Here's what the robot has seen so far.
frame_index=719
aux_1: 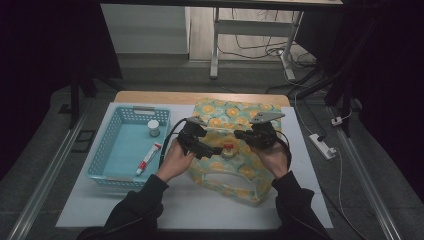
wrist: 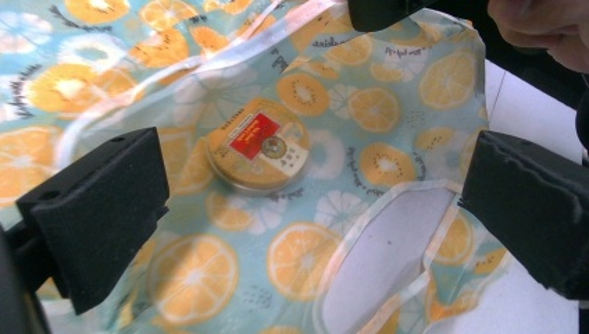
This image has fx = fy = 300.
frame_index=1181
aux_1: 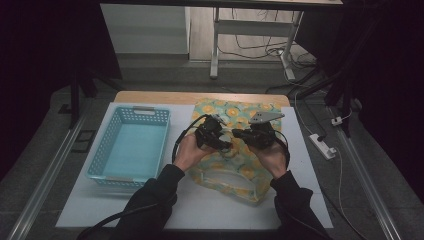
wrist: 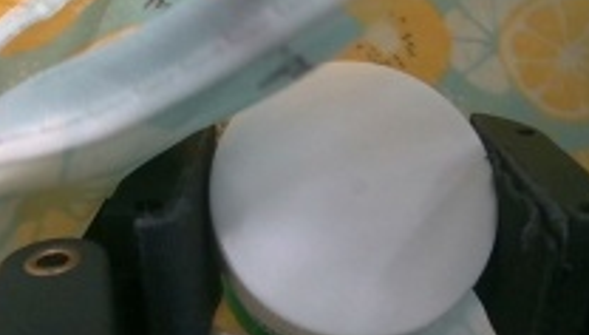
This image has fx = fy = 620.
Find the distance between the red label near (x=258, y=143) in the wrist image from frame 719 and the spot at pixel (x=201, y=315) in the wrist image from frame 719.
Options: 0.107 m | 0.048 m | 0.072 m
0.107 m
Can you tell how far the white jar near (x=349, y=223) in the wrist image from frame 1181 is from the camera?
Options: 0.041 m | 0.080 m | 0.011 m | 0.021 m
0.080 m
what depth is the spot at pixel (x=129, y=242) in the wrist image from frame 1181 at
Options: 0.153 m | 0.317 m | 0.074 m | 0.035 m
0.074 m
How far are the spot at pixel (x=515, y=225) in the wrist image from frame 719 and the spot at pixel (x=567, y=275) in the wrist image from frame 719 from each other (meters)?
0.013 m
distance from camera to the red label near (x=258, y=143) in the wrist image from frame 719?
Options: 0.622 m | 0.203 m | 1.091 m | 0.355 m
0.203 m
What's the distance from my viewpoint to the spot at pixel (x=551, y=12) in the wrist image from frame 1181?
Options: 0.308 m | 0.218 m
0.218 m
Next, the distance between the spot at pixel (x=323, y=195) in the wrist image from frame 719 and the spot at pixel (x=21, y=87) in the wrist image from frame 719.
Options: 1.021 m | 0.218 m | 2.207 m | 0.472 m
0.218 m
